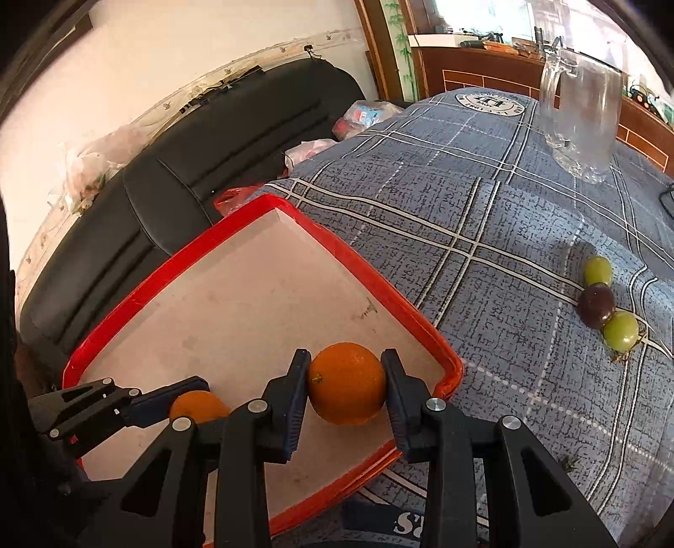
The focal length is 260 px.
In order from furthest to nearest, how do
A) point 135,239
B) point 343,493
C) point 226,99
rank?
1. point 226,99
2. point 135,239
3. point 343,493

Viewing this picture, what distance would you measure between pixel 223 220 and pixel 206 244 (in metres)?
0.03

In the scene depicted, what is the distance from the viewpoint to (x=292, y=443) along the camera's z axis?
0.07 meters

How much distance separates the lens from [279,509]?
0.09 m

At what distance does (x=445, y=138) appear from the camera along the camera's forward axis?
0.26m

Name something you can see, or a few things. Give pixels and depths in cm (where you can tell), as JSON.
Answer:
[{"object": "blue checked tablecloth", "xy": [485, 211], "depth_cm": 16.6}, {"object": "dark fruit", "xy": [596, 310]}]

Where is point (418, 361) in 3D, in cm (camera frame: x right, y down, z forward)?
(3.9, 3.7, 12.8)

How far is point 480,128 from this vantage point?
26.1cm

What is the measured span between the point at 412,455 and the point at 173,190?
2.986 ft

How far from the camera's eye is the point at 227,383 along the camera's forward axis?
0.14m

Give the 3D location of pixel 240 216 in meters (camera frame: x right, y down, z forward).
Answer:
(-0.088, -0.063, 0.203)

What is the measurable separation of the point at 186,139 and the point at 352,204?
82.1 cm

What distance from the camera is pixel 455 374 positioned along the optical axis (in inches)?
3.80

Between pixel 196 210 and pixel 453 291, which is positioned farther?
pixel 196 210

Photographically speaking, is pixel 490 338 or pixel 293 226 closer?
pixel 490 338

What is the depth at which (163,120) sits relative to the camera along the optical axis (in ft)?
2.16

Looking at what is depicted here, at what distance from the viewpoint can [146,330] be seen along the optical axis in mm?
180

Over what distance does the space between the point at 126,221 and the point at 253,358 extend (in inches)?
32.80
